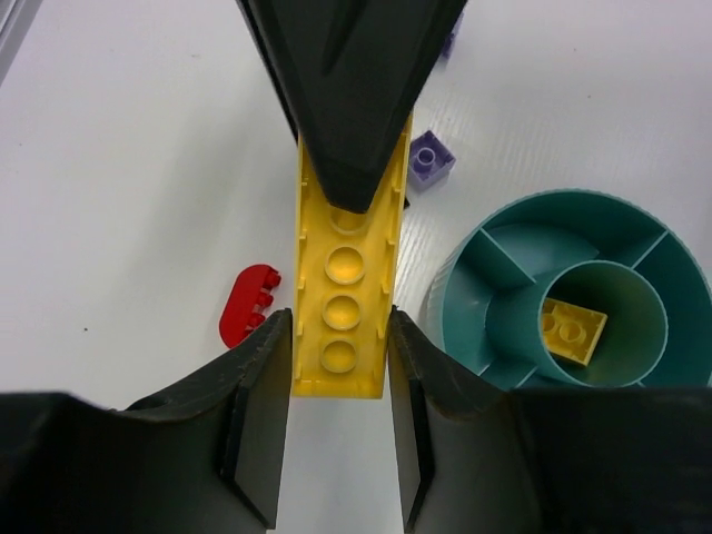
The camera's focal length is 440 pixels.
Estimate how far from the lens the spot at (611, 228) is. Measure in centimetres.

Close to 27cm.

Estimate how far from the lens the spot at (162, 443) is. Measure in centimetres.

Close to 5cm.

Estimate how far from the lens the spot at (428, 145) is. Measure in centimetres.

Close to 33cm.

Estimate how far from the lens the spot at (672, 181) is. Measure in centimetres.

Close to 34cm.

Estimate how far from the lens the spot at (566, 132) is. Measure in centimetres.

Close to 34cm.

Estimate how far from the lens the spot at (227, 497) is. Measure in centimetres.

Close to 7cm.

